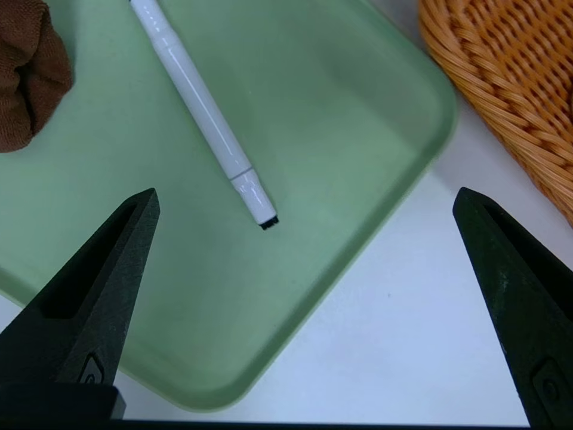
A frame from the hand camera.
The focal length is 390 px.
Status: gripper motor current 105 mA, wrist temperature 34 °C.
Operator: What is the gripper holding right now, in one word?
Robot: Nothing
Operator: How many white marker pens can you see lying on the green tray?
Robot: There is one white marker pen on the green tray.
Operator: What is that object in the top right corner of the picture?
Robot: It is a woven, orange-brown wicker basket.
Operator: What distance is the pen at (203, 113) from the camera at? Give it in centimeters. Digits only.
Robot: 21.9
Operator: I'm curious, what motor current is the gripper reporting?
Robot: The gripper motor current is 105 mA.
